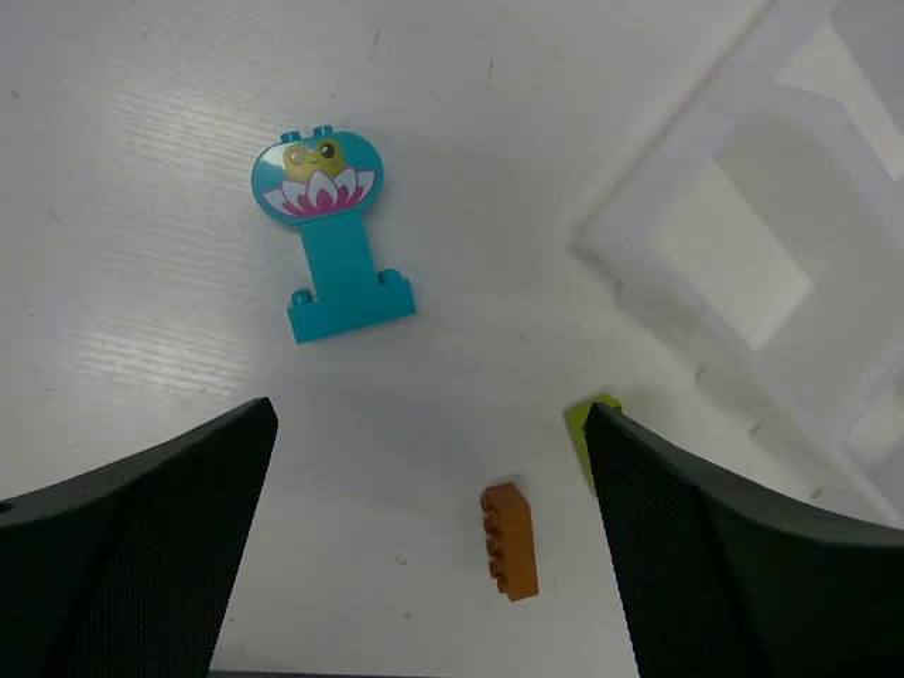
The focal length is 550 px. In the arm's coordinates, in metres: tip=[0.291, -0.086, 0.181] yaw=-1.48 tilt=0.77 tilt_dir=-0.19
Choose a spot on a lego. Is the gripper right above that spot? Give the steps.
Lego: at (506, 526)
Spot straight below the gripper: (362, 327)
Offset right in the image ≈ 0.080 m
Offset up in the image ≈ -0.118 m
Image right, in the arm's axes = (cos(yaw), sin(yaw)) = (cos(-1.48), sin(-1.48)) = (0.091, -0.996)
Image up, in the arm's axes = (-sin(yaw), cos(yaw)) = (0.996, 0.091)
Move = offset right × image right + offset up × image up = 0.080 × (0.091, -0.996) + (-0.118) × (0.996, 0.091) = (-0.110, -0.090) m
Goal = tip + move = (0.291, -0.086) + (-0.110, -0.090) = (0.181, -0.176) m
Length of the move = √((-0.110)² + (-0.090)²) = 0.142 m
Lined up (within 0.02 m)? 0.142 ≥ 0.02, so no
